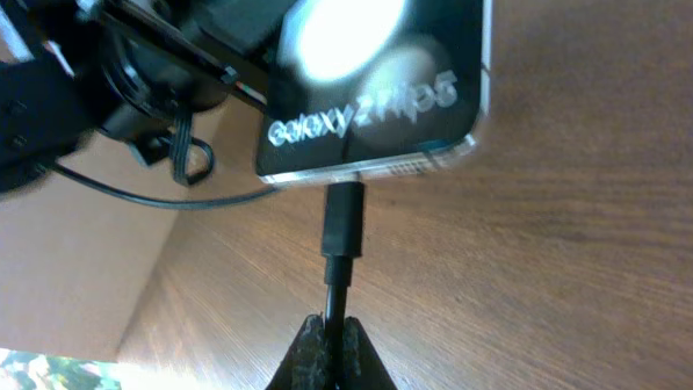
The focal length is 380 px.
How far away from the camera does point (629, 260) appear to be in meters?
0.165

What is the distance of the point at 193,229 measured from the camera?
1.968 ft

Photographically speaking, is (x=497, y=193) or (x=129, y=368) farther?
(x=129, y=368)

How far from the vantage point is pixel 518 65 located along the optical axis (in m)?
0.250

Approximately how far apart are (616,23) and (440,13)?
7.29 inches

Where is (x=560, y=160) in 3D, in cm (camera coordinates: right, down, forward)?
(11.5, -1.9, 20.4)

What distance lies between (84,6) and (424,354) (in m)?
0.225

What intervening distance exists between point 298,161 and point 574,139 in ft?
0.551

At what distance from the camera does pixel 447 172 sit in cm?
25.9

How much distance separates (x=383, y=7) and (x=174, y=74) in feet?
0.347

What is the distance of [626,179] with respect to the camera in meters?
0.177

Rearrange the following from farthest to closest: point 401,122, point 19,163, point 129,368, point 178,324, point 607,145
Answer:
1. point 129,368
2. point 178,324
3. point 607,145
4. point 19,163
5. point 401,122

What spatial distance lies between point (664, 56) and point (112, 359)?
2.733ft

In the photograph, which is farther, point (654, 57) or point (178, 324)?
point (178, 324)

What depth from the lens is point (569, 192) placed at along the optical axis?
19.4 centimetres

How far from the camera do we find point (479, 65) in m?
0.079

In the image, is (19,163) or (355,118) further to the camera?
(19,163)

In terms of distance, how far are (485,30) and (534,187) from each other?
0.151m

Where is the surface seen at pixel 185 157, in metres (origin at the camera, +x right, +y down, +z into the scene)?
(-0.082, -0.019, 0.190)

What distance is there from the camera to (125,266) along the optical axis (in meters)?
0.655

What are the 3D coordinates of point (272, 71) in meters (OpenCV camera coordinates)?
(-0.025, -0.041, 0.124)

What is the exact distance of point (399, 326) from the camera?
238 mm

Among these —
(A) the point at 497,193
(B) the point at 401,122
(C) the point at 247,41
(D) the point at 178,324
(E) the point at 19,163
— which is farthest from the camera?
(D) the point at 178,324
